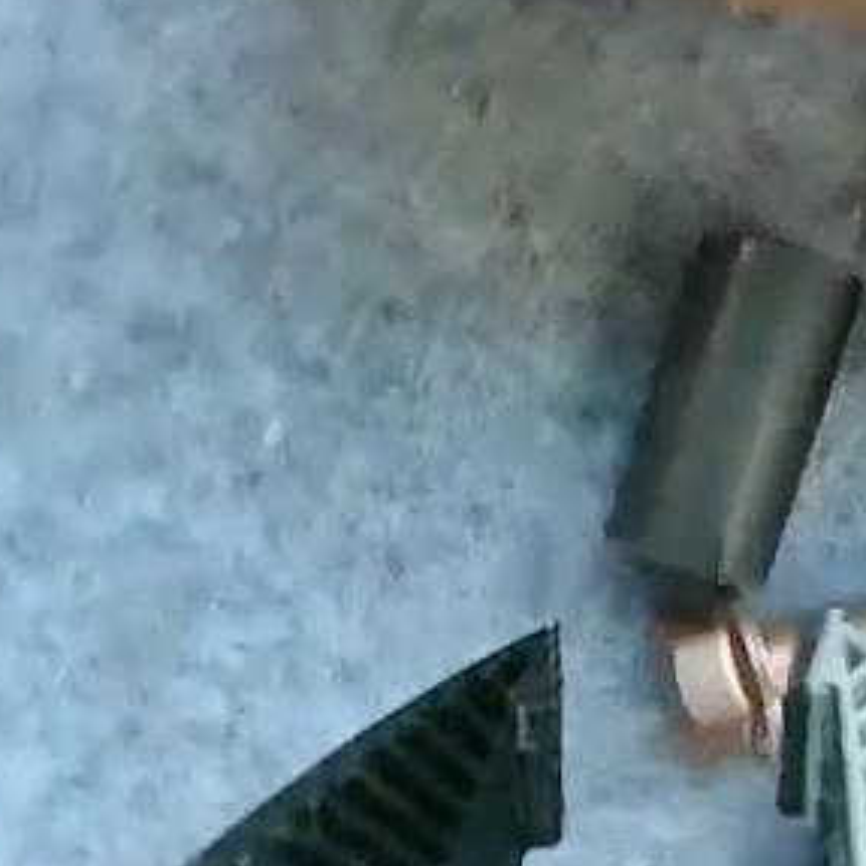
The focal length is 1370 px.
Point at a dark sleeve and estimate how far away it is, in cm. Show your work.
Location: (737, 414)
Endpoints: (650, 391), (810, 447)
Apparent size = sqrt((810 - 650)**2 + (447 - 391)**2) = 170 px
Physical size ~ 1.6 cm
Depth = focal length * physical size / apparent size = 1370 * 1.6 / 170 = 12.9 cm
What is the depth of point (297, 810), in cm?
10.0
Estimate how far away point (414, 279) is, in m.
0.135
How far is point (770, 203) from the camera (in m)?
0.136
